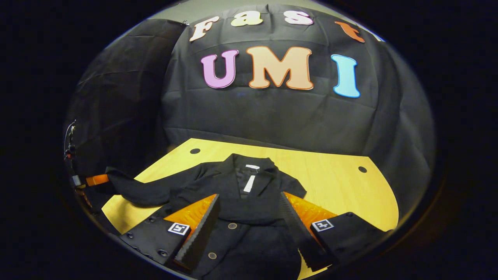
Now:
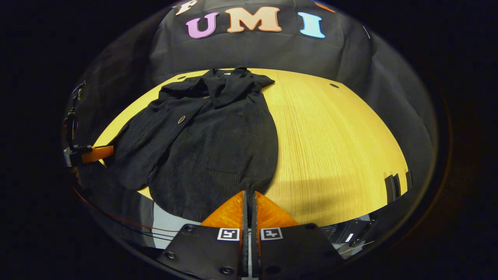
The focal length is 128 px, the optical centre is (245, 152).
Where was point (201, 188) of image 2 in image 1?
out of view
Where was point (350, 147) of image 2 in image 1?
out of view
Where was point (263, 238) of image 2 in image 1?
on the gripper
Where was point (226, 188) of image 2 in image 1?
out of view
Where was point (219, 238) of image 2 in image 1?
on the gripper
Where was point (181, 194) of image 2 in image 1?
out of view
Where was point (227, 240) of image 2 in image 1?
on the gripper
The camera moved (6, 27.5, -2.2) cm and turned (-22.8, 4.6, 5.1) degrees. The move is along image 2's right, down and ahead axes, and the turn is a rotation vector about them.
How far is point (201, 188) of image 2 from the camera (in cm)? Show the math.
Match in image 1: out of view, so can't triangulate
Depth ≈ 14.6 cm
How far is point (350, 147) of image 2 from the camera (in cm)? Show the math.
Match in image 1: out of view, so can't triangulate
Depth ≈ 19.1 cm
